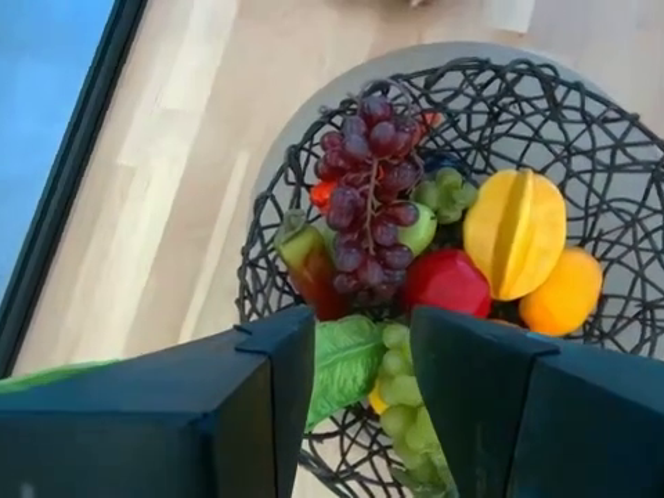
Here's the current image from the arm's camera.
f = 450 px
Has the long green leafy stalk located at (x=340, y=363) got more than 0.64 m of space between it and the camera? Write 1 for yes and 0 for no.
0
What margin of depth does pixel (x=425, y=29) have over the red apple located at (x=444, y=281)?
0.113 m.
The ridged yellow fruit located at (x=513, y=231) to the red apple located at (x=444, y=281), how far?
0.063 m.
